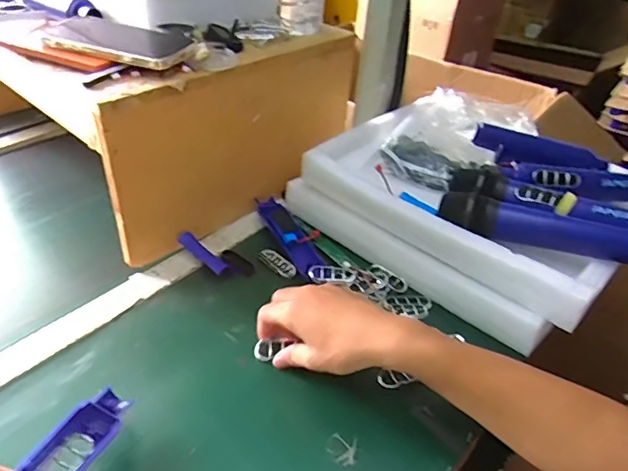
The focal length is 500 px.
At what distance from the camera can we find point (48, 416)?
1.414 feet

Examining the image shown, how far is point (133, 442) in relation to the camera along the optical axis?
1.364 feet

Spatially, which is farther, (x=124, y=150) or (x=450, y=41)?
(x=450, y=41)

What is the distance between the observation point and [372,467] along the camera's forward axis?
1.353 ft

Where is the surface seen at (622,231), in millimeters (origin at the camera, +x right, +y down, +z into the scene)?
(290, -3, 484)

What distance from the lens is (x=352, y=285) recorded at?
56.7cm

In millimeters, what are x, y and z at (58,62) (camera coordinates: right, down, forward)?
(-275, -186, 522)

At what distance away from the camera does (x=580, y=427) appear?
376mm

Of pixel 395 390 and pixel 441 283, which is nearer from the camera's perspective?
pixel 395 390

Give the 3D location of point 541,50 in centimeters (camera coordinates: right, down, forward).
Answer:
(107.2, -87.3, 241.0)

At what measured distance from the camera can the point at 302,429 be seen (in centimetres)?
43.1

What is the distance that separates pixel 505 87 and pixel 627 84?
648mm

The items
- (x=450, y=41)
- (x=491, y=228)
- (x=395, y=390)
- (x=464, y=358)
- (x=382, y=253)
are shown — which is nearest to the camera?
(x=464, y=358)

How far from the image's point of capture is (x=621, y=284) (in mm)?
845

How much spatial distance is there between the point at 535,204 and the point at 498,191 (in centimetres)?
3.8

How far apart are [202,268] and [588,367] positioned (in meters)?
0.864

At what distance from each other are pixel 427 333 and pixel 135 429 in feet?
0.869

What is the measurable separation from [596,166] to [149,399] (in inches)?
22.09

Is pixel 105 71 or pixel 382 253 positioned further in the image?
pixel 382 253

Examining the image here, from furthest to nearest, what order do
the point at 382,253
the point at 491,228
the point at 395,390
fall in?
1. the point at 382,253
2. the point at 491,228
3. the point at 395,390

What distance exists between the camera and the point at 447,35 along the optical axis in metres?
2.055

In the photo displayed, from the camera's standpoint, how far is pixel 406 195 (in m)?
0.585

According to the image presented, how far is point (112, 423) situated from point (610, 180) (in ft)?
1.867
